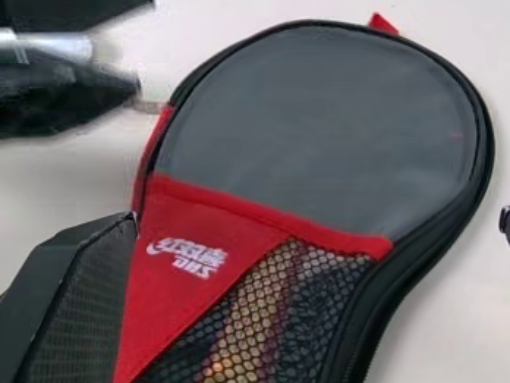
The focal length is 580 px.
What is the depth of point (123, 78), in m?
0.16
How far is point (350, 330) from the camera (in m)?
0.23
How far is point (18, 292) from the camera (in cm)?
7.0
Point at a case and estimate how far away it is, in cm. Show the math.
Location: (317, 162)
Edges: (137, 186), (387, 321)
Apparent size = sqrt((387 - 137)**2 + (321 - 186)**2) = 284 px
True size ~ 13.7 cm
Depth = focal length * true size / apparent size = 580 * 13.7 / 284 = 28.0 cm
